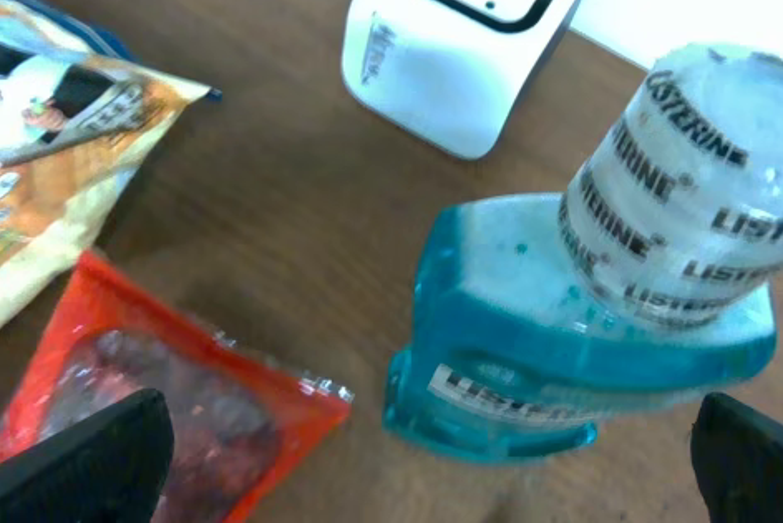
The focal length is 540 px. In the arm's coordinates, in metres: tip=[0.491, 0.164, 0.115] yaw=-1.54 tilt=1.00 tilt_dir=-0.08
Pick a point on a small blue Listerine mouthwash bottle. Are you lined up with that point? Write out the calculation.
Small blue Listerine mouthwash bottle: pixel (594, 312)
Where the gripper would land if lowered straight down: (376, 492)
Offset right in the picture ≈ 0.029 m
Offset up in the picture ≈ 0.017 m
Picture right, in the arm's axes = (cos(yaw), sin(yaw)) = (cos(-1.54), sin(-1.54)) = (0.031, -1.000)
Picture up, in the arm's axes = (-sin(yaw), cos(yaw)) = (1.000, 0.031)
Move = offset right × picture right + offset up × picture up = 0.029 × (0.031, -1.000) + 0.017 × (1.000, 0.031) = (0.018, -0.028) m
New position = tip + move = (0.491, 0.164) + (0.018, -0.028) = (0.509, 0.136) m
Distance to move = √(0.018² + (-0.028)²) = 0.033 m
Lined up (within 0.02 m)? 0.033 ≥ 0.02, so no
